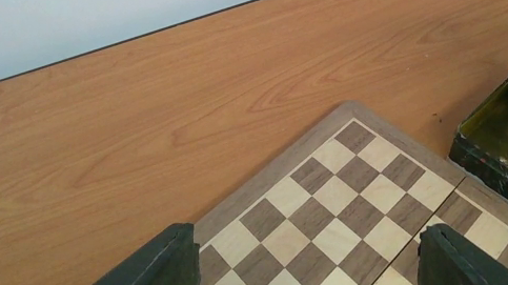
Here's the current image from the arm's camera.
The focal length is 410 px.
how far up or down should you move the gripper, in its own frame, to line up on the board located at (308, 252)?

It's 7.2 inches down.

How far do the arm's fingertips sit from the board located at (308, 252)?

Looks like 10.2 inches.

